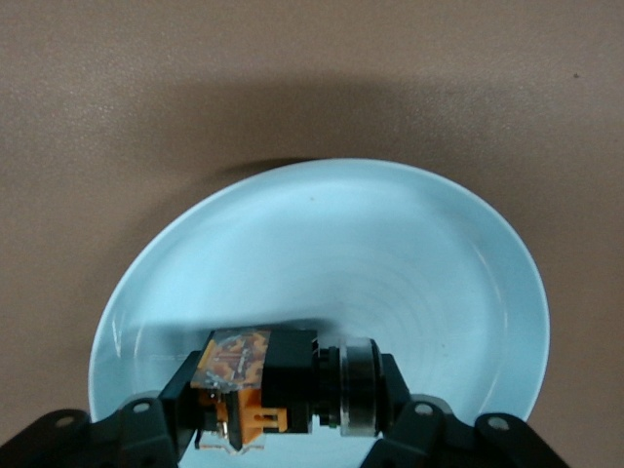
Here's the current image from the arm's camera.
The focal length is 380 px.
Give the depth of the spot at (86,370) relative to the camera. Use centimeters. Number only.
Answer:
15.0
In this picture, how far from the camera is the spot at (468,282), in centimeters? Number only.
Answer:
15.9
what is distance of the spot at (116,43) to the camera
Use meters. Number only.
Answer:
0.119
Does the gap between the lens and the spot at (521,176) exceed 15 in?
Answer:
nope
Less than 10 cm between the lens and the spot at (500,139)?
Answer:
nope
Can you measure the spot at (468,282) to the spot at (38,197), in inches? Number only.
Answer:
6.5
